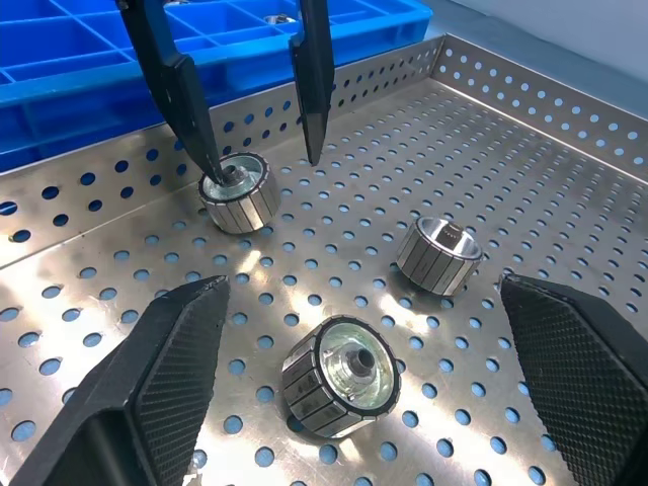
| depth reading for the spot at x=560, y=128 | 352mm |
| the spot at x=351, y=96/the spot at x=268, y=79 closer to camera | The spot at x=268, y=79 |
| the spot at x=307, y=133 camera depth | 176mm |
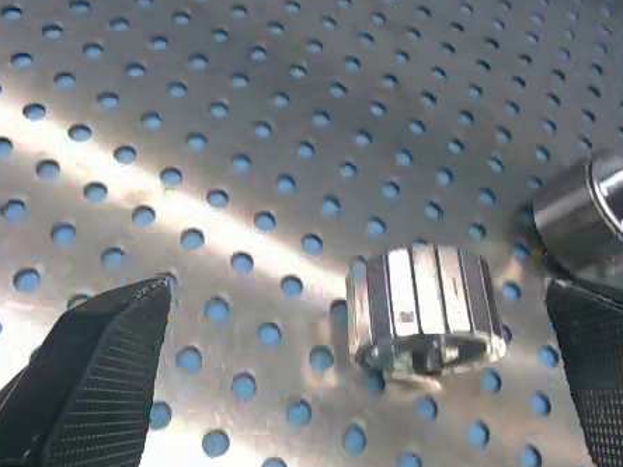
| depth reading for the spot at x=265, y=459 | 139mm |
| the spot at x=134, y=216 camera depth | 162mm |
